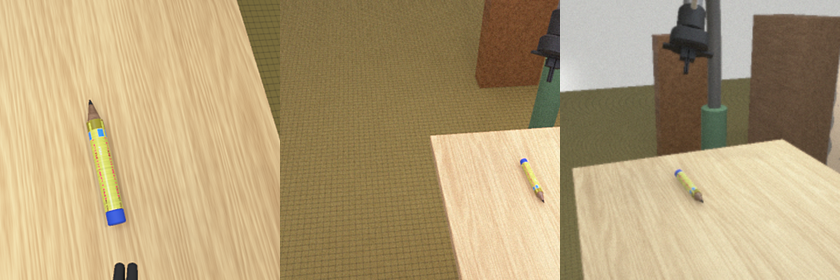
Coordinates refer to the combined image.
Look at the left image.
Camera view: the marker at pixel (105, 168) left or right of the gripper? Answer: left
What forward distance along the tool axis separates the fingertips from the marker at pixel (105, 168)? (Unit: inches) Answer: around 8.5 in
